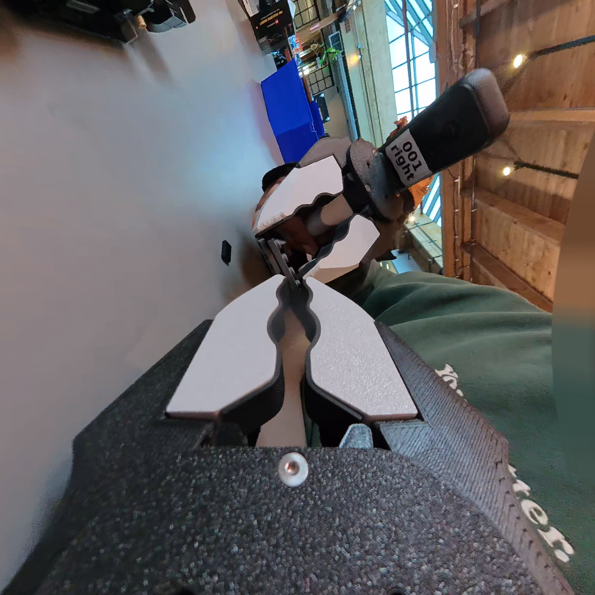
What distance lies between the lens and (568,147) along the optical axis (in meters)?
2.866

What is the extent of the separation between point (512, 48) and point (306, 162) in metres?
5.129

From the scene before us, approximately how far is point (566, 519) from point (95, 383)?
287 millimetres

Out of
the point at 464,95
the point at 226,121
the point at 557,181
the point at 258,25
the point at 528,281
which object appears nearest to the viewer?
the point at 464,95

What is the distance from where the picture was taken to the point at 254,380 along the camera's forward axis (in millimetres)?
71

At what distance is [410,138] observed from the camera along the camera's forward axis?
0.195m

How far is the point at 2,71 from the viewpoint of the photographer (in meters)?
0.079

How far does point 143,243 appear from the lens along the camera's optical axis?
0.378ft

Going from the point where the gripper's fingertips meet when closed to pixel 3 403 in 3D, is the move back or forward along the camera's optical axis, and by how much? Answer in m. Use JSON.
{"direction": "back", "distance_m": 0.083}

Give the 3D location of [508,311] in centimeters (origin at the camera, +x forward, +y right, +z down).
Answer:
(31.0, 26.1, 1.7)

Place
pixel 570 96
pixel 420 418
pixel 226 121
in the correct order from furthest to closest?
1. pixel 570 96
2. pixel 226 121
3. pixel 420 418

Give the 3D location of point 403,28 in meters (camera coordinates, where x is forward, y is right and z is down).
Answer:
(4.740, 2.010, -5.117)

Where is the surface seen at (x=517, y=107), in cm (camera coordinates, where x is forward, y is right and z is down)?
(336.8, 297.0, -256.9)

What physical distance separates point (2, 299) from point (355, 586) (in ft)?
0.326

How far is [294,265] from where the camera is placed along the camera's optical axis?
10.25 inches

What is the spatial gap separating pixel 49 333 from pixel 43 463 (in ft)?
0.112

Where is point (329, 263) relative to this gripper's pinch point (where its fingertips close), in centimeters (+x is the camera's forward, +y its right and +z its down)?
(2.3, 2.3, -1.3)

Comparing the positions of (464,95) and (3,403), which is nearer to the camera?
(3,403)

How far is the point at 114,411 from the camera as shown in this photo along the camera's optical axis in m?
0.062

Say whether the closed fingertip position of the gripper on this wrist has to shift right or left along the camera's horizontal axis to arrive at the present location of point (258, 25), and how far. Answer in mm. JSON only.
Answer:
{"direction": "left", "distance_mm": 127}

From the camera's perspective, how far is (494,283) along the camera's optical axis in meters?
4.580

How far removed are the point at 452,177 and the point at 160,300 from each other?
5.932 m

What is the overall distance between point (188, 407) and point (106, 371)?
43mm

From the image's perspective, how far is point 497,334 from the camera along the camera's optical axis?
285 millimetres

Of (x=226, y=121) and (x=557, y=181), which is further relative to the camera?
(x=557, y=181)

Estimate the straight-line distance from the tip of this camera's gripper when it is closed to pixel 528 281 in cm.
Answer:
534.4

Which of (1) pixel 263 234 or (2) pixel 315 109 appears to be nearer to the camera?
(1) pixel 263 234
